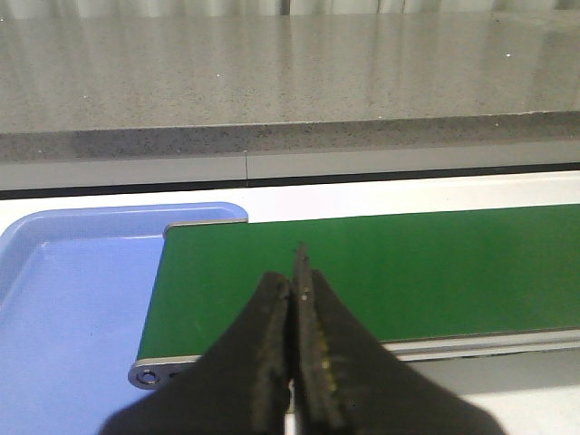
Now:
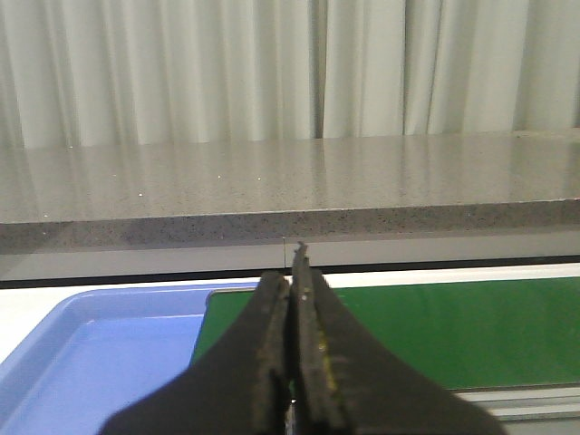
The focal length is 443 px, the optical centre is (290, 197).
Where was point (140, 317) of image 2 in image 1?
[98, 238]
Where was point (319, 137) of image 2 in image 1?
[285, 13]
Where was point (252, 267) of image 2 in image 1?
[213, 179]
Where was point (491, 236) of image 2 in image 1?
[455, 148]
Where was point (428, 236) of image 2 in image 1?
[392, 149]
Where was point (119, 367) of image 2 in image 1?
[79, 296]
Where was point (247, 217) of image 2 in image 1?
[205, 129]
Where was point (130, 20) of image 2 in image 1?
out of view
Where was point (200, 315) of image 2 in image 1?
[160, 236]
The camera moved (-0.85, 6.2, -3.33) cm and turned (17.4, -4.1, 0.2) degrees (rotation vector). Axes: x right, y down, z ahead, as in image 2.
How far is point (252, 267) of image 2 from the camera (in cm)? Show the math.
In image 1: (213, 179)
Lens distortion: small
Corrected for the turn = (213, 179) rotated by (-17.4, 4.1, -0.2) degrees = (244, 316)
Shift in y = 316 - 267 = 49 px
Pixels from centre = 316 - 197 = 119 px
Depth = (focal length * move down - pixels from centre * move ahead) / shift = (443 * 6.2 - 119 * (-3.33)) / 49 = (2746.6 - (-396.27)) / 49 = 3142.87 / 49 = 64.1 cm
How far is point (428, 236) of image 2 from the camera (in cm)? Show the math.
In image 1: (392, 149)
Lens distortion: small
Corrected for the turn = (392, 149) rotated by (-17.4, 4.1, -0.2) degrees = (428, 285)
Shift in y = 285 - 236 = 49 px
Pixels from centre = 285 - 197 = 88 px
Depth = (focal length * move down - pixels from centre * move ahead) / shift = (443 * 6.2 - 88 * (-3.33)) / 49 = (2746.6 - (-293.04)) / 49 = 3039.64 / 49 = 62.0 cm
